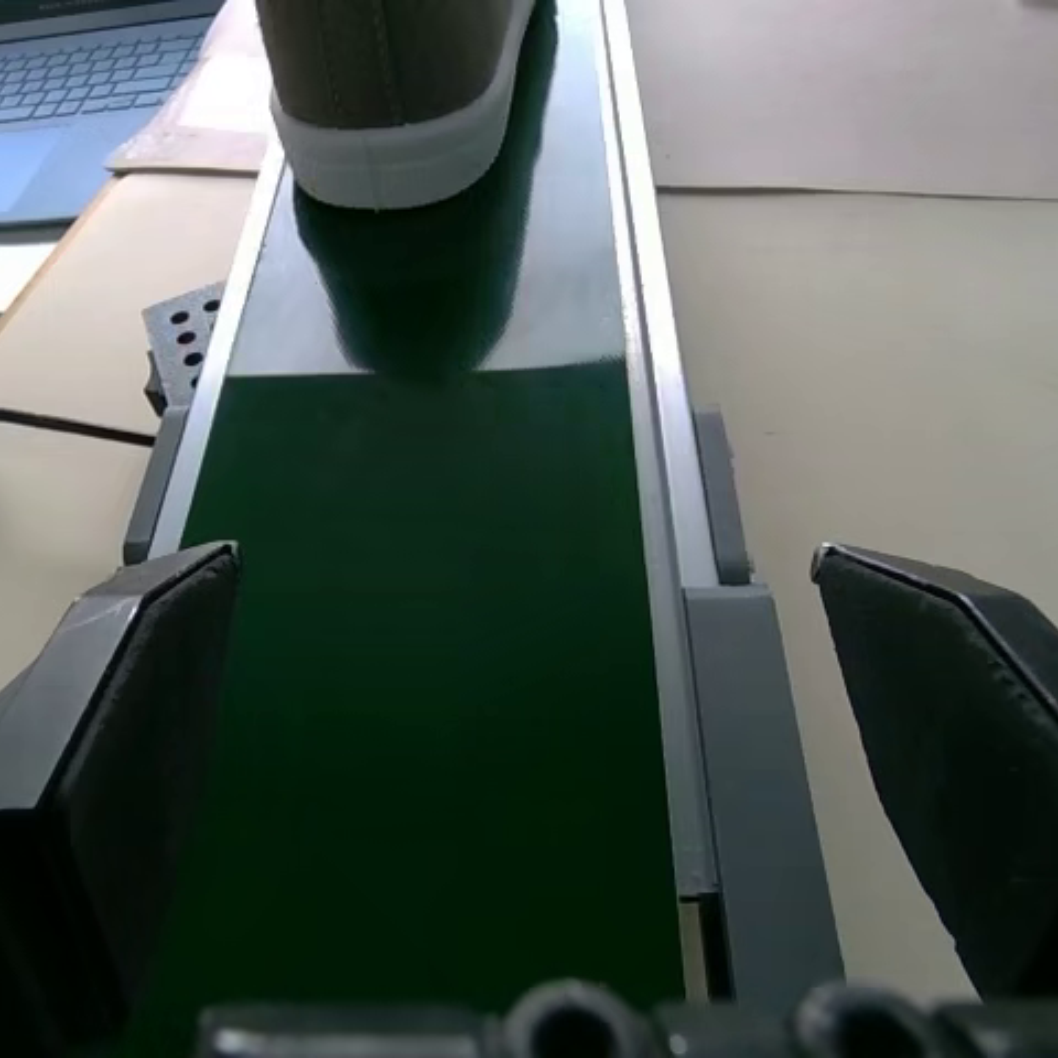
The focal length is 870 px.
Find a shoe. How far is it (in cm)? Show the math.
Position in the image: (393, 89)
Edge pixels: (274, 104), (510, 104)
Apparent span = 510 - 274 = 236 px
Actual span ≈ 5.8 cm
Depth = focal length × actual span / apparent span = 870 × 5.8 / 236 = 21.4 cm
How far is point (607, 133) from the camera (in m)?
0.231
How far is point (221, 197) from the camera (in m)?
0.346
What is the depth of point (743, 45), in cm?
35.5
